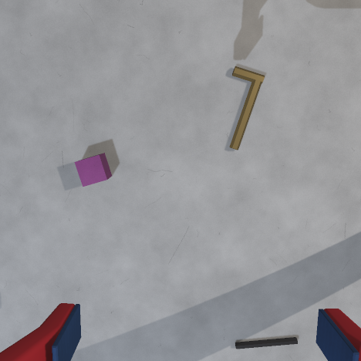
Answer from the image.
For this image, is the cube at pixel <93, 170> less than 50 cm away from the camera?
yes
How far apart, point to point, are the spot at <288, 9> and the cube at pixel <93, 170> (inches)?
9.7
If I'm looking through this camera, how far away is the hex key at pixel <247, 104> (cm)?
34.2
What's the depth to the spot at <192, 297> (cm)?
38.4
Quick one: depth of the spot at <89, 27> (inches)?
13.3
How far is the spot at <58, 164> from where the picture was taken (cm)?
35.8
